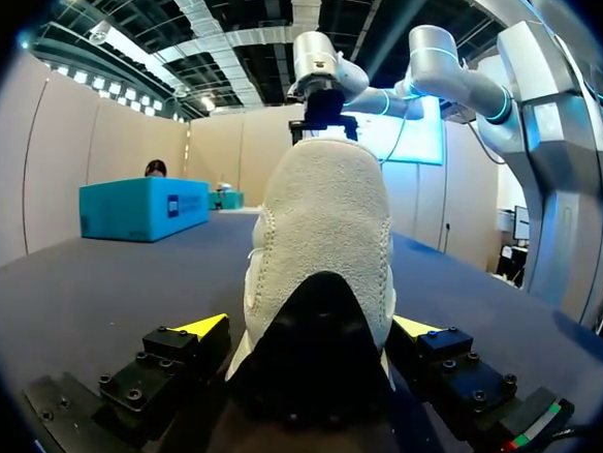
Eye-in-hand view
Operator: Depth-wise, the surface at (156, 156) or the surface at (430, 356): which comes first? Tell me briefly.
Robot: It looks like the surface at (430, 356) is nearer.
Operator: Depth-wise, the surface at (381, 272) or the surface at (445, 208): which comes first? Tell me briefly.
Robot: It looks like the surface at (381, 272) is nearer.
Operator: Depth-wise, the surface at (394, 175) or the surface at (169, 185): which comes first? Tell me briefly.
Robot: It looks like the surface at (169, 185) is nearer.
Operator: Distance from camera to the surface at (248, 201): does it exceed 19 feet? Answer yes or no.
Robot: no
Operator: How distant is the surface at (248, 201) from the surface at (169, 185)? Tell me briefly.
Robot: The distance is about 6.4 feet.
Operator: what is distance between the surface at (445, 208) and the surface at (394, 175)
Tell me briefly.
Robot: Best guess: 2.4 feet.
